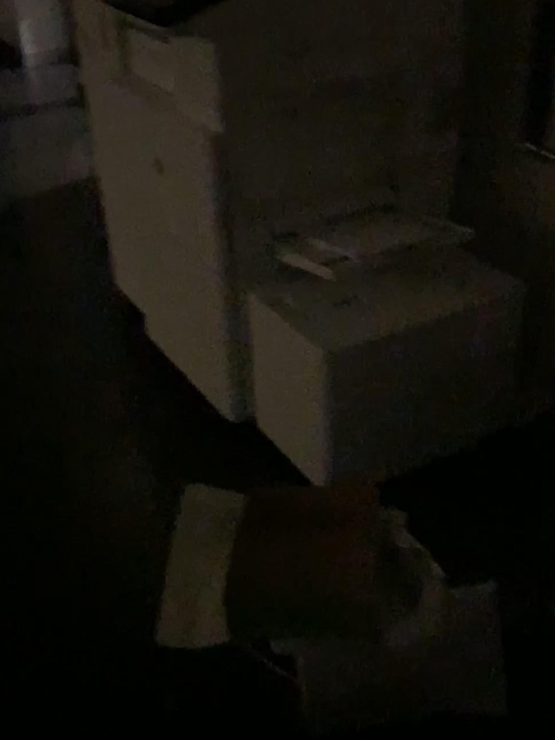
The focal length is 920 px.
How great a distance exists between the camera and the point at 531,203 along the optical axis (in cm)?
226

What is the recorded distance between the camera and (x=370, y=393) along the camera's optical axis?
1903mm

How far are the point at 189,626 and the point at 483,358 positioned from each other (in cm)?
100

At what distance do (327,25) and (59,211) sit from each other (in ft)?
6.33

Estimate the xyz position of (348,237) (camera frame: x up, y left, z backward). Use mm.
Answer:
(291, -158, -2047)

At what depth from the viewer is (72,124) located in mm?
4627

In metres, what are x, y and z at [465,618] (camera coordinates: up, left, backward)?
(-0.46, -0.35, -1.67)

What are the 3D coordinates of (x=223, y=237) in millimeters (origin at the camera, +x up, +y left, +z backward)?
(294, 119, -2069)

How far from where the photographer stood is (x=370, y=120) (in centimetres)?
204

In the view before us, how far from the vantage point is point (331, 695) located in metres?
1.48

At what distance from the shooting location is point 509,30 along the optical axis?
2.11 meters

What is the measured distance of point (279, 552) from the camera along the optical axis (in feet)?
5.12

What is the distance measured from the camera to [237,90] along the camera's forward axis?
6.33ft

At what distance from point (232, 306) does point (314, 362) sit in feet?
0.83

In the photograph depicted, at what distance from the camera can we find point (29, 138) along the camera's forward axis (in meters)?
4.53
